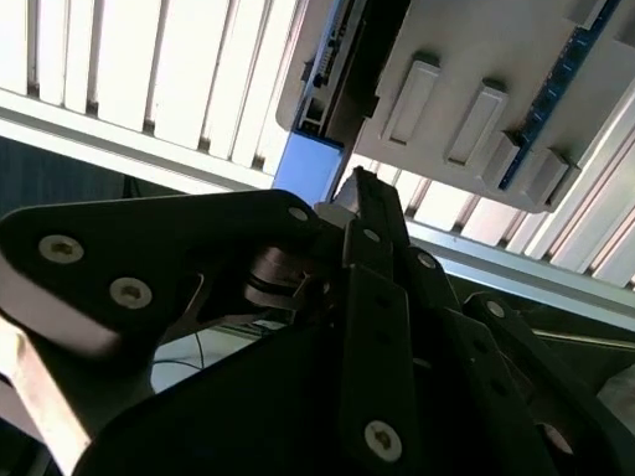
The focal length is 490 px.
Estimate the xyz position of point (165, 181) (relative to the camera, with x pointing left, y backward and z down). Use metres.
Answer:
(0.112, -0.365, -0.042)

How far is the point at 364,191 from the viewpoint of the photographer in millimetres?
146

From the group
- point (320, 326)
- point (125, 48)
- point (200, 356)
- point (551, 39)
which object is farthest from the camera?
point (200, 356)

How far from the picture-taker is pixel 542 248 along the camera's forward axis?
1.230 ft

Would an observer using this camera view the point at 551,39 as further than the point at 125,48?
No

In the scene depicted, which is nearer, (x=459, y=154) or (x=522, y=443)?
(x=522, y=443)

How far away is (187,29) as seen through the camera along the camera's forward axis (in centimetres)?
30.6

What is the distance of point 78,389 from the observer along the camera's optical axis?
6.9cm

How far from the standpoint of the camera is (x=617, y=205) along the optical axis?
0.35m

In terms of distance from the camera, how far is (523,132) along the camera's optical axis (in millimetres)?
311

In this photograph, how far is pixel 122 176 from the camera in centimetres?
126.2

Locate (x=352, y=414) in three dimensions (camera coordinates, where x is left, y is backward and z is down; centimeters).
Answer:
(-0.5, -6.6, 2.4)

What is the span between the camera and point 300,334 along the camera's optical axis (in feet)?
0.28

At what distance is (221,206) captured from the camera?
0.10m

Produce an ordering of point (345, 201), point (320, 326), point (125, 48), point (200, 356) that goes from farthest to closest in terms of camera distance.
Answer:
1. point (200, 356)
2. point (125, 48)
3. point (345, 201)
4. point (320, 326)

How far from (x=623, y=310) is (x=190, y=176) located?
370 mm

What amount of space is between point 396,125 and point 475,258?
0.14m

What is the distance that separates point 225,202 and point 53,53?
285 mm

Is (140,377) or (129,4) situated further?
(129,4)

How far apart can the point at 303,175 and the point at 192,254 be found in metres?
0.10

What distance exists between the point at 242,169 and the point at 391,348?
11.47 inches

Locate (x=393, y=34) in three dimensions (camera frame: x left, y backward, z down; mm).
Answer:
(-25, -158, -66)

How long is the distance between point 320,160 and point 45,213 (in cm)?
11.3
